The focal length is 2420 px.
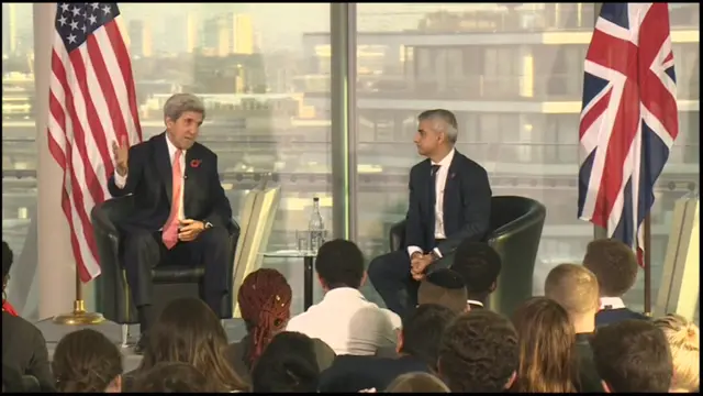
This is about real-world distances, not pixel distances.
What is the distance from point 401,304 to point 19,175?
15.1ft

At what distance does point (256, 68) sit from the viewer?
16.0m

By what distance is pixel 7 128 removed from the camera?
15906mm

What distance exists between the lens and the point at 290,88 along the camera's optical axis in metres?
16.0

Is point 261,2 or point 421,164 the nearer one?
point 421,164

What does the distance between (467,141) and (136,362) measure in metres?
4.57

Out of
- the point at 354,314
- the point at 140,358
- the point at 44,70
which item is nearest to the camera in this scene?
the point at 354,314

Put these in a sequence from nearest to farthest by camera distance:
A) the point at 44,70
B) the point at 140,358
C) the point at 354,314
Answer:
the point at 354,314, the point at 140,358, the point at 44,70

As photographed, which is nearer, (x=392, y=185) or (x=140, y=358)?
(x=140, y=358)

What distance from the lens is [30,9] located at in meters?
15.7

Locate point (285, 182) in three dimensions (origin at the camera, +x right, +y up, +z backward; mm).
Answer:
(-445, 107, -16203)

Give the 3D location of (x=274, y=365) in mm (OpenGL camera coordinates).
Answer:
(-208, -451, -6516)

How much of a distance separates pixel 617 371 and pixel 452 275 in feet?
10.9

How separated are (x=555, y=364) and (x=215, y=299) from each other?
5765mm

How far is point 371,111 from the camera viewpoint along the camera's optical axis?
16125mm

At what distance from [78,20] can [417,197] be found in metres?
2.18

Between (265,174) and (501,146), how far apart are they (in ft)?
5.35

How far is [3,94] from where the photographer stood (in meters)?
15.9

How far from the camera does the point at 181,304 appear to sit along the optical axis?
714 centimetres

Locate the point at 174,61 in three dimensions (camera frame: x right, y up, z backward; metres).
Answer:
(-1.18, 0.91, -16.05)

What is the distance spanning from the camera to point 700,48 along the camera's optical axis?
14555mm

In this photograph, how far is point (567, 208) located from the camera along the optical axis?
1572 centimetres
